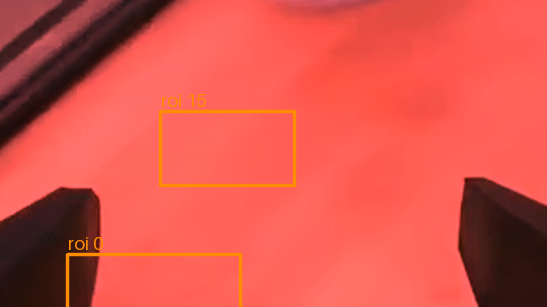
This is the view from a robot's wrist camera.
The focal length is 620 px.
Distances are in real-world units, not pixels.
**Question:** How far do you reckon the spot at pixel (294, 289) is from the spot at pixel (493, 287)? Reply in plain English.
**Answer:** About 206 millimeters.

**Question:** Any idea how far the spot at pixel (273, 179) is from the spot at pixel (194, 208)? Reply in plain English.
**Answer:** Looks like 44 millimeters.

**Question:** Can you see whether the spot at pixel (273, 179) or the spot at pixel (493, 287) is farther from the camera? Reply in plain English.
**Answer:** The spot at pixel (273, 179) is the more distant one.

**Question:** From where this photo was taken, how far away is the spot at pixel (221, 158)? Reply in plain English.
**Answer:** Looks like 343 millimeters.

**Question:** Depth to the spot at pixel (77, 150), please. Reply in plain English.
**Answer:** The depth is 367 millimeters.

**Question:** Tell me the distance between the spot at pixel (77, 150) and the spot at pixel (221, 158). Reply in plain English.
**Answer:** Roughly 92 millimeters in a straight line.

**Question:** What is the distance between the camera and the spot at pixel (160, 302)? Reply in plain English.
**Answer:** About 310 millimeters.

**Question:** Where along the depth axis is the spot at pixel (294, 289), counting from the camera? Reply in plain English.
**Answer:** It's 300 millimeters away.

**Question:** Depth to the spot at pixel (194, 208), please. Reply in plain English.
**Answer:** Close to 332 millimeters.

